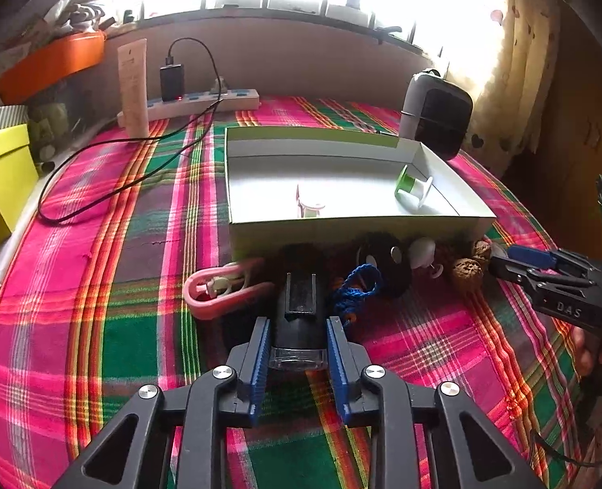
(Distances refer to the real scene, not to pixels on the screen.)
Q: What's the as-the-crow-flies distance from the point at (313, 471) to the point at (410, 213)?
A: 21.8 centimetres
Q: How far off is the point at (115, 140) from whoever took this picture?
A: 26.2 centimetres
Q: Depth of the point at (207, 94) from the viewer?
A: 36.7 centimetres
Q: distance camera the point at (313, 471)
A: 7.7 centimetres
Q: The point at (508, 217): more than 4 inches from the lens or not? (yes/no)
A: yes
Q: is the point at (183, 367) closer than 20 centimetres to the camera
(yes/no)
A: yes
